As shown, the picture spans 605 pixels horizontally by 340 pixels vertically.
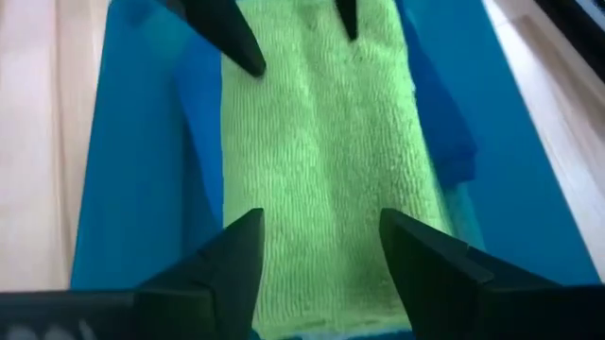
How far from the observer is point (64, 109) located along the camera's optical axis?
24.2 centimetres

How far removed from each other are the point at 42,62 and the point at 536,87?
1.247ft

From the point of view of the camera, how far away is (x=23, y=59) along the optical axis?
0.269 meters

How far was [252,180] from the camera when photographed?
0.124m

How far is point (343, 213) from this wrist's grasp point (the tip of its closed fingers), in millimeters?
11

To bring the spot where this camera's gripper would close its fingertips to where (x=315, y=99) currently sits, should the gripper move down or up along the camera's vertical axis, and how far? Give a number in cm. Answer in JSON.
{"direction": "up", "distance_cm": 4.9}

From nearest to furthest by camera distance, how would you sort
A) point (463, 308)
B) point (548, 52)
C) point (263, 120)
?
1. point (463, 308)
2. point (263, 120)
3. point (548, 52)

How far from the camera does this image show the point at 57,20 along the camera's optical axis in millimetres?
279

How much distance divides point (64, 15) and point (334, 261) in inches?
13.18

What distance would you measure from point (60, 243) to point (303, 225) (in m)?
0.187

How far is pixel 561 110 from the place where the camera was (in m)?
0.179

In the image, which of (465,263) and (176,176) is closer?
(465,263)

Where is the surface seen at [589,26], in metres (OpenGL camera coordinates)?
(0.174, 0.087, -0.185)

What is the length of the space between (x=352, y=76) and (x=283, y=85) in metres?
0.030

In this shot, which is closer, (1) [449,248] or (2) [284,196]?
(1) [449,248]

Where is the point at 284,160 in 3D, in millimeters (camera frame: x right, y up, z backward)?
(-7, 4, -126)

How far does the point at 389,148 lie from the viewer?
0.389ft

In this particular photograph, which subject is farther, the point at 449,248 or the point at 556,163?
the point at 556,163

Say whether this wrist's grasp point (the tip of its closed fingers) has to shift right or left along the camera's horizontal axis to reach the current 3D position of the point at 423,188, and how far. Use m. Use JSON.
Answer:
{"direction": "right", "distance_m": 0.034}

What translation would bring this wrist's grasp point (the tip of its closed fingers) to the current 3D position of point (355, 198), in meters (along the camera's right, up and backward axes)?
(0.010, 0.008, -0.010)

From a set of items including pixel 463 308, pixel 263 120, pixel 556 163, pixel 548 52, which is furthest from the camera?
pixel 548 52

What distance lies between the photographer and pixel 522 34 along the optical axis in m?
0.200

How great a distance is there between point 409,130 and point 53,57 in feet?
1.007

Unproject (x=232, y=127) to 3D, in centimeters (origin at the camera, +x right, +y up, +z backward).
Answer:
(-3.0, 1.9, -13.3)

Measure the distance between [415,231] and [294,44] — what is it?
10.0 cm

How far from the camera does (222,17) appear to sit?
0.112 meters

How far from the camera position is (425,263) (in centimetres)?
7.7
